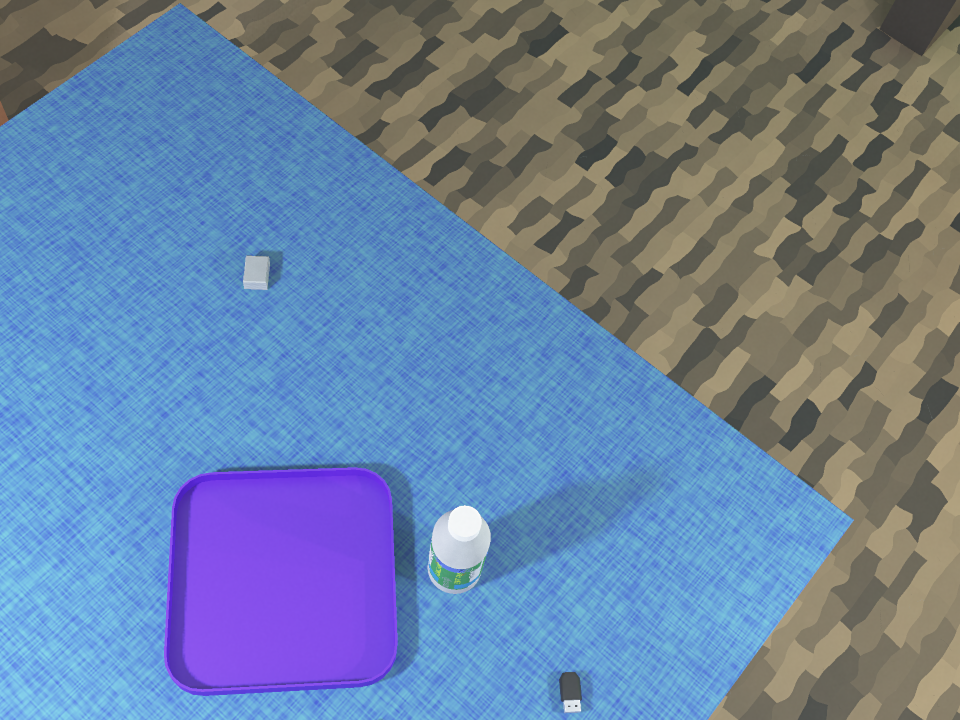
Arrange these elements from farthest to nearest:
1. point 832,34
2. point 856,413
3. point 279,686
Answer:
point 832,34 > point 856,413 > point 279,686

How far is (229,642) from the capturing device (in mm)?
1101

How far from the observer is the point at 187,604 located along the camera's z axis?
1115mm

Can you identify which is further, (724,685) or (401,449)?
(401,449)

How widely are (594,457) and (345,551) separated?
287 mm

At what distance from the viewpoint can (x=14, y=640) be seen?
1.087 metres

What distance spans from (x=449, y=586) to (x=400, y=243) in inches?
16.69

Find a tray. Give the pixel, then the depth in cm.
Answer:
(281, 582), 113.3 cm

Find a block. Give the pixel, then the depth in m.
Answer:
[256,272], 1.280 m

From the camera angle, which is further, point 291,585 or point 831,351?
point 831,351

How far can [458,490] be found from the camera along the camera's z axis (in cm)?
119.9

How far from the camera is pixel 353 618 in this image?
1.123 meters

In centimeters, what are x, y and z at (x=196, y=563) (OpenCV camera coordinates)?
(-28.4, 20.4, 113.4)

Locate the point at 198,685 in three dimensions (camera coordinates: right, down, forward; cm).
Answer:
(-26.9, 31.1, 108.0)

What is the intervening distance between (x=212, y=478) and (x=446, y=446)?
0.812 feet

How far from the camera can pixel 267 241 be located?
1321 millimetres

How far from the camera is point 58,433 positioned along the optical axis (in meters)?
1.188

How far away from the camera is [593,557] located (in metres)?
1.178

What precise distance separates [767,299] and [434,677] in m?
1.479
